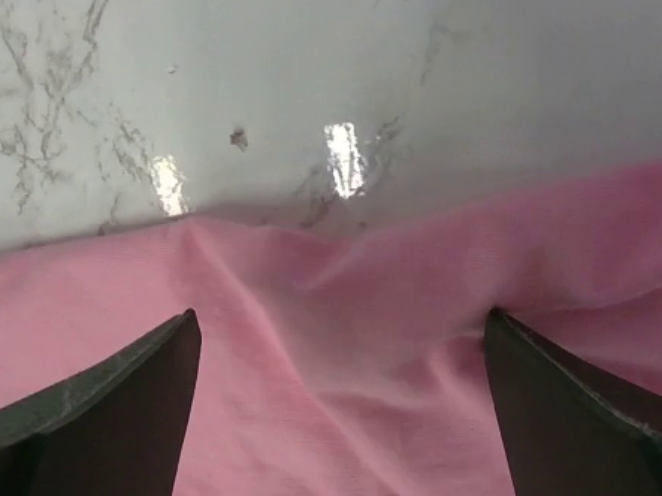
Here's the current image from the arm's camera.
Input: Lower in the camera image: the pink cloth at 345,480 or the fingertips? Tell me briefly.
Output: In the camera image, the pink cloth at 345,480 appears lower than the fingertips.
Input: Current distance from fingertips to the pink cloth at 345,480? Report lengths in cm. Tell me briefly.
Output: 5.8 cm away.
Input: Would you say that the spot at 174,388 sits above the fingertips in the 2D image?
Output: No.
